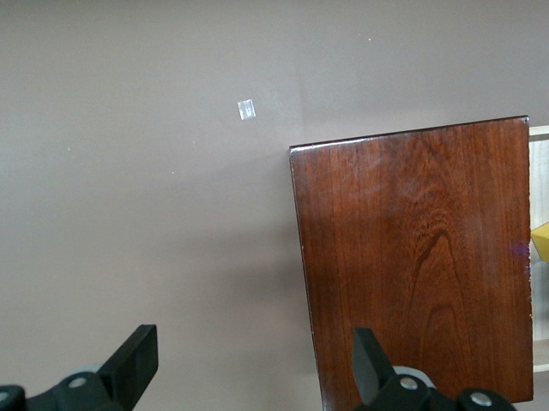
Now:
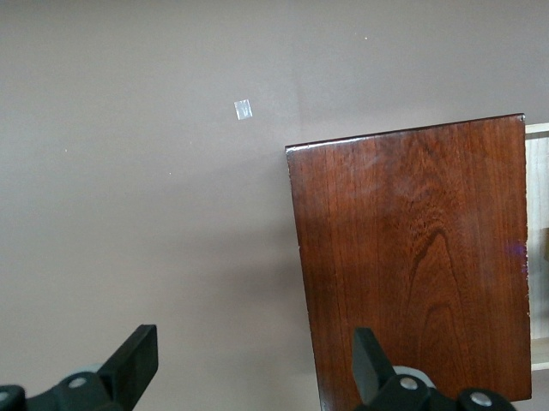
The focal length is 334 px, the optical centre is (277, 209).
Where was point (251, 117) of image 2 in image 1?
[255, 117]
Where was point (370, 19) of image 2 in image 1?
[373, 20]
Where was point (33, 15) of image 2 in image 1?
[37, 14]
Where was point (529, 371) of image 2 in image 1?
[531, 372]
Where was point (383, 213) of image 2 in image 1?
[386, 214]
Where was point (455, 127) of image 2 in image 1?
[459, 128]
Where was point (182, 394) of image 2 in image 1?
[183, 393]
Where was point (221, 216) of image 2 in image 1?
[224, 215]
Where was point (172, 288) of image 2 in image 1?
[174, 287]
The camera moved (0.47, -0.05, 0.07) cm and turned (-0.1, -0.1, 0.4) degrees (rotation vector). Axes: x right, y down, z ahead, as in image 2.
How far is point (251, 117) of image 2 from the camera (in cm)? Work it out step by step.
Match in image 1: (255, 117)
Lens distortion: small
Corrected for the turn = (255, 117) rotated by (0.1, 0.1, -0.4) degrees = (255, 117)
Disparity in x = 255 - 251 = 4 px, too small to triangulate
Depth by eye: about 55.1 cm
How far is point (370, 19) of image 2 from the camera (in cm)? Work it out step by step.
Match in image 1: (373, 20)
Lens distortion: small
Corrected for the turn = (373, 20) rotated by (0.1, 0.1, -0.4) degrees = (372, 18)
Disparity in x = 372 - 370 = 2 px, too small to triangulate
Depth by eye: about 52.5 cm
